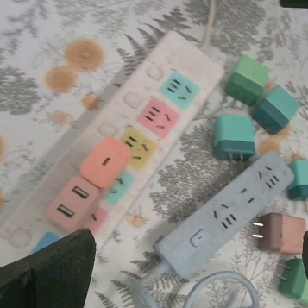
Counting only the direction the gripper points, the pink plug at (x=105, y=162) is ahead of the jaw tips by 0.115 m.
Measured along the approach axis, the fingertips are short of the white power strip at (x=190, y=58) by 0.274 m.
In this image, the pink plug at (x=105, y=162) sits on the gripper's left.
